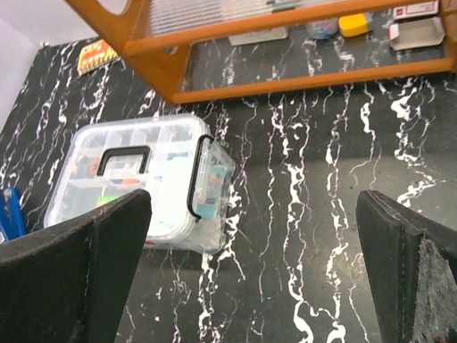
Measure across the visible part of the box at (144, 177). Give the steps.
Actual size ≈ 23.8 cm
Endpoints: (63, 166), (229, 189)
Apparent size = √((229 - 63)² + (189 - 166)²) = 168 px
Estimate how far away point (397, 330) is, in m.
0.105
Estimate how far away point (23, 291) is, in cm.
7.0
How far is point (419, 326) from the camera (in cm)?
9.1
